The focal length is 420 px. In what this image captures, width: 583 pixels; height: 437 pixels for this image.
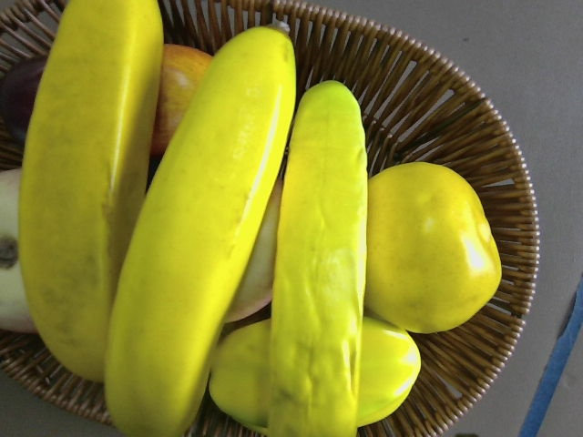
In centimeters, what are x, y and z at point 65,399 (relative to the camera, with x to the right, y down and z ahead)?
(-12.3, 9.9, 22.7)

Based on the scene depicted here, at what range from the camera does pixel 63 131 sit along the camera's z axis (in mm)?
149

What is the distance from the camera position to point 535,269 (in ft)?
0.65

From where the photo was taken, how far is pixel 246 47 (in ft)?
0.51

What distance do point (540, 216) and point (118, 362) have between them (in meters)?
0.23

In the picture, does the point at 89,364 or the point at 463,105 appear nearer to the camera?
the point at 89,364

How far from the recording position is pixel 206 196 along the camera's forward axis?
14.0cm

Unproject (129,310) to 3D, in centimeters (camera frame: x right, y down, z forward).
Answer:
(-5.4, 3.1, 14.1)

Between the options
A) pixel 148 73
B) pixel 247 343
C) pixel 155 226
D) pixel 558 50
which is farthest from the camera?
pixel 558 50

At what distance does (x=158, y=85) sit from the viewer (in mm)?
178

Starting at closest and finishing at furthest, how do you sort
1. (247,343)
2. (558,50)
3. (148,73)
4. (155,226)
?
(155,226)
(148,73)
(247,343)
(558,50)

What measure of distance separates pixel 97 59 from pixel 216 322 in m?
0.10

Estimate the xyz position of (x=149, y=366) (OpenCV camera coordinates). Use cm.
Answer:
(-4.8, 5.0, 14.2)

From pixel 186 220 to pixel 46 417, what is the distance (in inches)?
9.01

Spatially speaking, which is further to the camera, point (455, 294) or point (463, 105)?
point (463, 105)

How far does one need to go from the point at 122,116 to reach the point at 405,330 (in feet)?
0.48

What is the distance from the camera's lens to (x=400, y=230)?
172 mm

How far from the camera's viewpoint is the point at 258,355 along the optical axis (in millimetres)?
193

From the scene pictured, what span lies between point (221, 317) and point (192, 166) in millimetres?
55

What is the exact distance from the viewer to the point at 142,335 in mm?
140

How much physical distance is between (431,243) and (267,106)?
3.28 inches

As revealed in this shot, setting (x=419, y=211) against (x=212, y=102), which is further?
(x=419, y=211)

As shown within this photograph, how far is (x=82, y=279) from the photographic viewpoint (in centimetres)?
15.2
